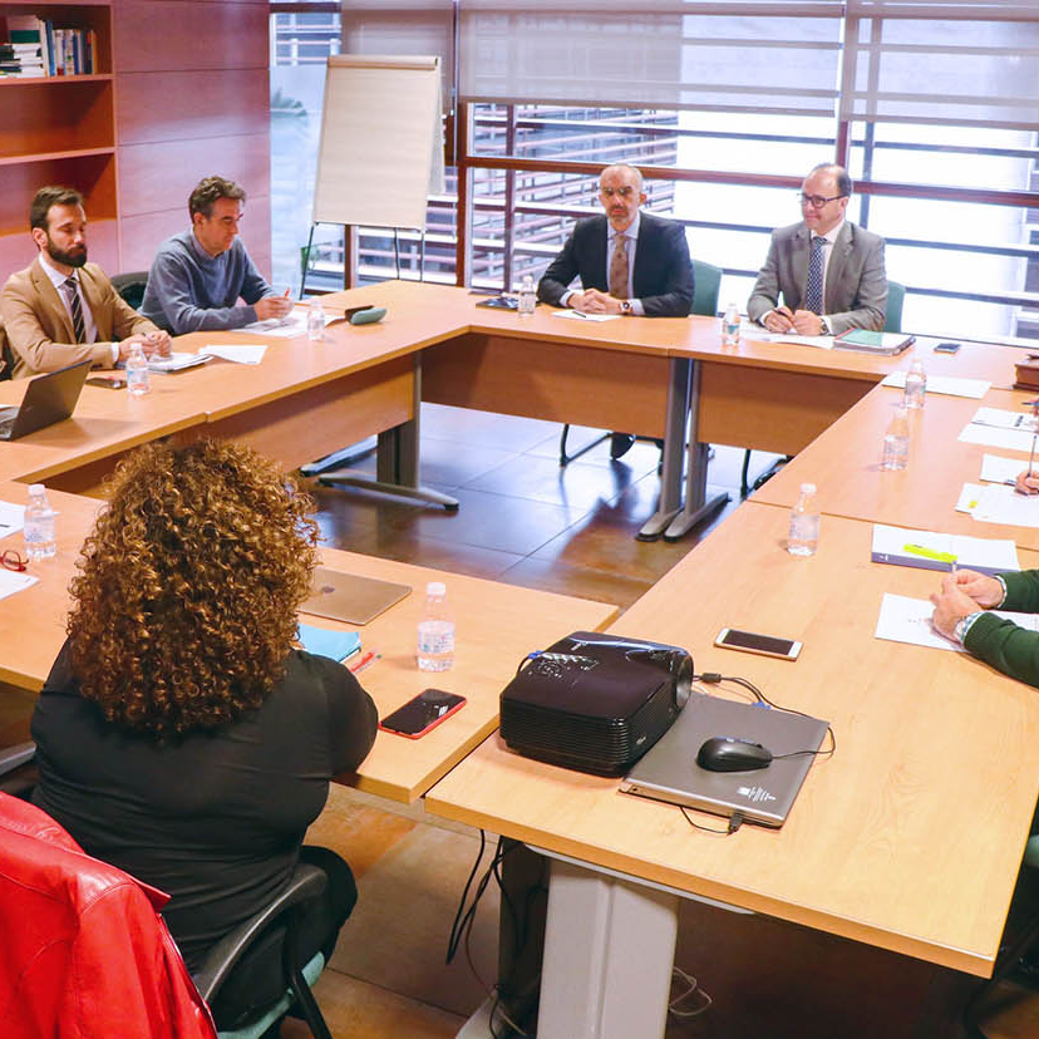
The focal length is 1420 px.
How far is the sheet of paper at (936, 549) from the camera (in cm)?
331.8
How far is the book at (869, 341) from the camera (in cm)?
542.6
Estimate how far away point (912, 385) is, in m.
4.64
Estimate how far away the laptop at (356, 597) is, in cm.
297.5
